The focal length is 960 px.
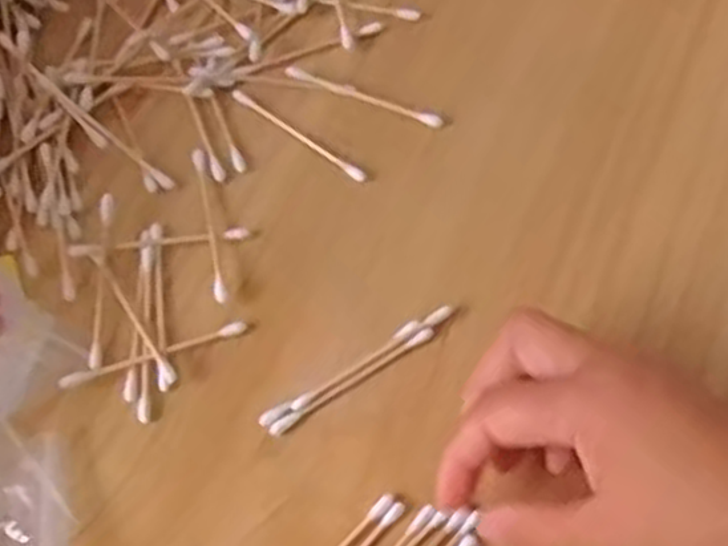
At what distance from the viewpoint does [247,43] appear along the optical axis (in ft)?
1.400

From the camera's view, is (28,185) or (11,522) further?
(28,185)

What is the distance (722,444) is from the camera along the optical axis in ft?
0.894

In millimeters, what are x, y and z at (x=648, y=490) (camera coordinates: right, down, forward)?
(84, 64, 277)

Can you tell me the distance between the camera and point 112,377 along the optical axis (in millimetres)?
374

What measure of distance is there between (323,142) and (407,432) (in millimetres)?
132

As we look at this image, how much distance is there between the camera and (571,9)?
0.434 metres

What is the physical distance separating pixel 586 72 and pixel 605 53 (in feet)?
0.042

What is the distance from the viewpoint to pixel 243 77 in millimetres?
421

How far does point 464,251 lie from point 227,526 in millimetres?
142

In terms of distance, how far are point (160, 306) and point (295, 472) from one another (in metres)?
0.086

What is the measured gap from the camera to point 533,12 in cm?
43.7

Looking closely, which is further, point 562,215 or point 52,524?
point 562,215

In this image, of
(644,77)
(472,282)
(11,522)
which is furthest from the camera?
(644,77)

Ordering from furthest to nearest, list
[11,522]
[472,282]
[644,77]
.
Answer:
1. [644,77]
2. [472,282]
3. [11,522]

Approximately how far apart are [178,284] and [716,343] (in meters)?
0.215

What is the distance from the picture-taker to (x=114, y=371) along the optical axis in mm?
374

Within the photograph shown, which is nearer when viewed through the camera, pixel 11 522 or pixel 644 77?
pixel 11 522

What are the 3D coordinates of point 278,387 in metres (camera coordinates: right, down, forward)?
(-0.033, 0.044, 0.370)

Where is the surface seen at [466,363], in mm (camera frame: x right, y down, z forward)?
(40, 35, 370)

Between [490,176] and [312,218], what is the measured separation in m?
0.078

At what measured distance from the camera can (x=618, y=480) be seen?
0.282 m

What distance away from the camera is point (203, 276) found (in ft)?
1.274
